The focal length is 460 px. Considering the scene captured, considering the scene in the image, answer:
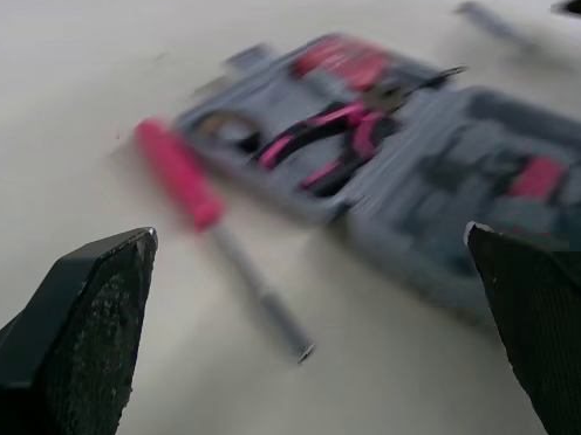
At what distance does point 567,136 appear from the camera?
312 mm

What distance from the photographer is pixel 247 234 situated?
24.1 centimetres

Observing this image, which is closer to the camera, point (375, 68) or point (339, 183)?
point (339, 183)

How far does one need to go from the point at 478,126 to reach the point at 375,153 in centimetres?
9.6

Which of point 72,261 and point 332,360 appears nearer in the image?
point 72,261

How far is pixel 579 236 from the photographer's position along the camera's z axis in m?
0.243

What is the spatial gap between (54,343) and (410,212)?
0.698ft

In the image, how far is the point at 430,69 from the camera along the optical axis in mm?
350

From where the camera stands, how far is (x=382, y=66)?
0.348m

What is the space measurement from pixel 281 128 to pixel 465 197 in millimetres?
116

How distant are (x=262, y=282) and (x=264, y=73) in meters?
0.180

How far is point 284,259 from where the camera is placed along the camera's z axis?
231 millimetres

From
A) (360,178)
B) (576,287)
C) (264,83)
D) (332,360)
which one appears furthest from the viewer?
(264,83)

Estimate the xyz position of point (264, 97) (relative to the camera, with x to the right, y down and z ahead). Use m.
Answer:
(-0.019, -0.086, 0.325)

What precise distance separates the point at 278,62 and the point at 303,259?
0.183 meters

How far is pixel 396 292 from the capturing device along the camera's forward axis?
222 mm

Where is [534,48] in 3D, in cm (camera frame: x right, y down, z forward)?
(23.6, -16.3, 44.2)

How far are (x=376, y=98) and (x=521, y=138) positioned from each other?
0.101 meters

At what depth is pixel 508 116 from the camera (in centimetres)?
32.5

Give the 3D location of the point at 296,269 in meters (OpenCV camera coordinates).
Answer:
(0.003, 0.025, 0.227)

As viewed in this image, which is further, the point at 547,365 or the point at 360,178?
the point at 360,178

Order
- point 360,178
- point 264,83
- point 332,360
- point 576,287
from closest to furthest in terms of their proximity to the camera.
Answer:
point 576,287
point 332,360
point 360,178
point 264,83

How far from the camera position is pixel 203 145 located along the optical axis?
0.264m
